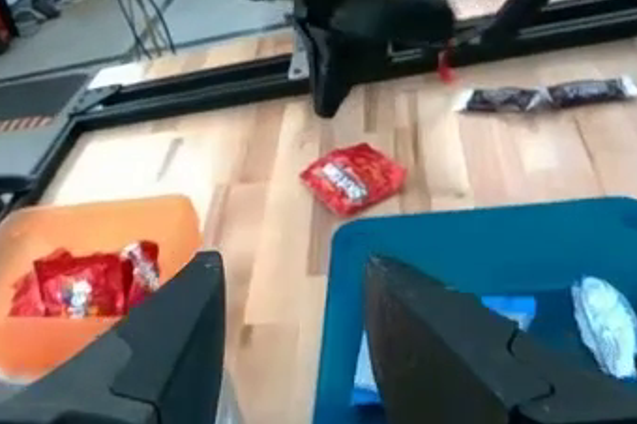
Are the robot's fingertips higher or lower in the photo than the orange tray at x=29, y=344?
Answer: higher
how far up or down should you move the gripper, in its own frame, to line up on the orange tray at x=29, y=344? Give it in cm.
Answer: 20.8 cm down
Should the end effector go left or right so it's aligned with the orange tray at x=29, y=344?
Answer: left
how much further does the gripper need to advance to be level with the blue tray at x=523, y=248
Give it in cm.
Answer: 24.6 cm
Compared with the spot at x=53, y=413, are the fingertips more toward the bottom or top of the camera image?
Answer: top
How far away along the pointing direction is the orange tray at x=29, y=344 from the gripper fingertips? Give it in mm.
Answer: 266 mm
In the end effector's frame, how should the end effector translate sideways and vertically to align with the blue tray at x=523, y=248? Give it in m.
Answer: 0.168 m to the right, then 0.121 m down
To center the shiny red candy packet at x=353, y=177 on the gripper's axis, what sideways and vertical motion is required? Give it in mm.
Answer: 88 mm to the right, then 132 mm down
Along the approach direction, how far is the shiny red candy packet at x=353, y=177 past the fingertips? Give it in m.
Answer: 0.403 m
